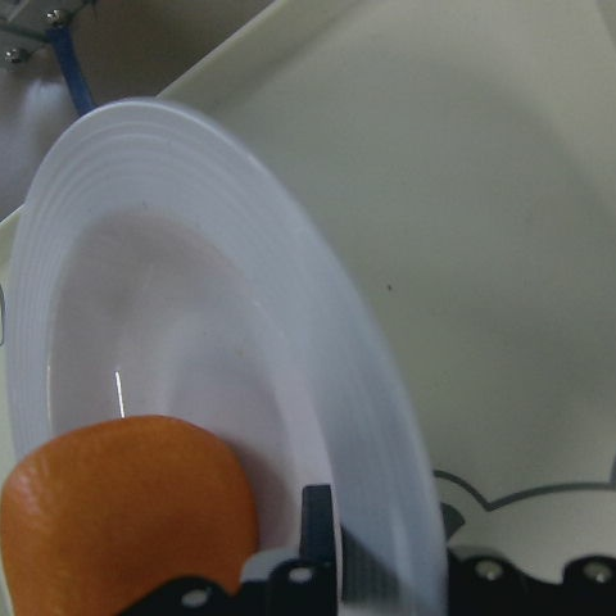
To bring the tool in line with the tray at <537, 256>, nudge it right.
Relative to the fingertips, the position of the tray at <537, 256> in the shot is higher.
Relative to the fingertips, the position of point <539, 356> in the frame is higher.
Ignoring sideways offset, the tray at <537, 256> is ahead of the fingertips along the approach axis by 0.9 cm.
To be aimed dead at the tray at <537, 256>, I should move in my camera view up.
